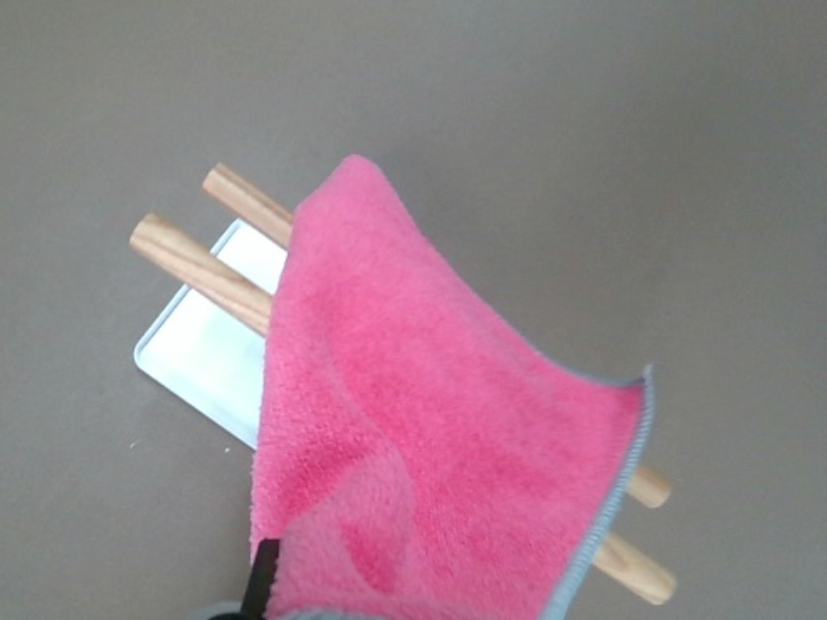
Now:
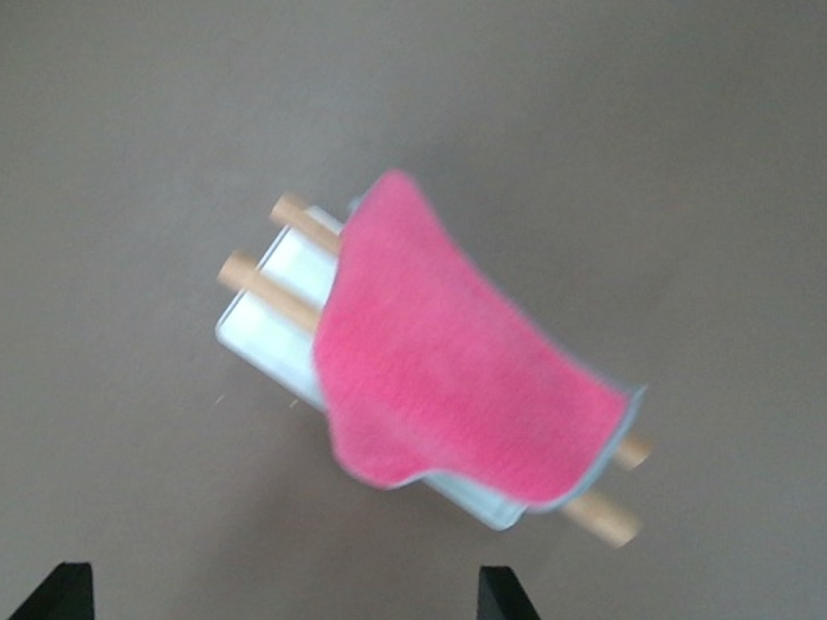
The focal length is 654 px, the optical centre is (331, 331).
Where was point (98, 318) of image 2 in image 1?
out of view
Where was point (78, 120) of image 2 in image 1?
out of view
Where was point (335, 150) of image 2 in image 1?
[282, 158]
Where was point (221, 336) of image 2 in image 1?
[140, 363]
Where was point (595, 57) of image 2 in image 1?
[558, 79]
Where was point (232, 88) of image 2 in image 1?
[167, 87]
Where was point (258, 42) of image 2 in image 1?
[197, 42]
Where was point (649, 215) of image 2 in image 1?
[626, 240]
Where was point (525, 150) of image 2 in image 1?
[491, 167]
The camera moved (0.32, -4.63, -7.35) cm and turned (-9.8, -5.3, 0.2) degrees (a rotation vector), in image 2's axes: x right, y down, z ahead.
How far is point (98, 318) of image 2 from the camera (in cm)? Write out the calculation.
Same point in image 1: out of view, so can't triangulate
Depth by eye: about 42.9 cm
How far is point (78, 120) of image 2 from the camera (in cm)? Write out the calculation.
Same point in image 1: out of view, so can't triangulate
Depth by eye: about 43.2 cm
